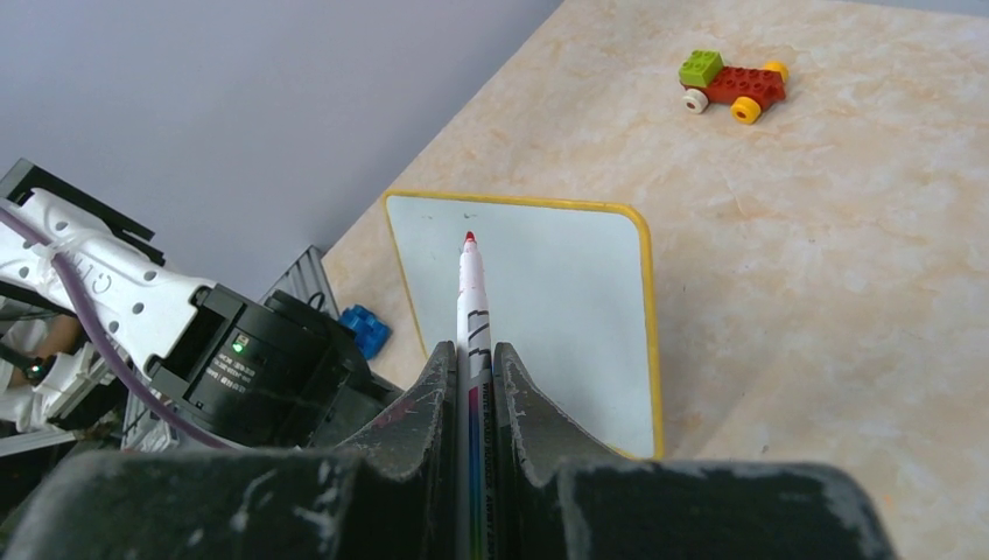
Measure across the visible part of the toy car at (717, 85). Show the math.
Real size: about 10.9 cm
Edge pixels: (680, 79), (785, 96)
Apparent size = sqrt((785 - 680)^2 + (96 - 79)^2) = 106 px
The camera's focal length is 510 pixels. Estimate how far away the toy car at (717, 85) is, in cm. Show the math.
Distance = focal length * real size / apparent size = 510 * 10.9 / 106 = 52.4 cm
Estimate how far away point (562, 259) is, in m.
0.362
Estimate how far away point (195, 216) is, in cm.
85.4
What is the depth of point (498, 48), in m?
0.932
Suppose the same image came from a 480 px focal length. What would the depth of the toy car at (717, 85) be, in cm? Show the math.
Distance = focal length * real size / apparent size = 480 * 10.9 / 106 = 49.4 cm
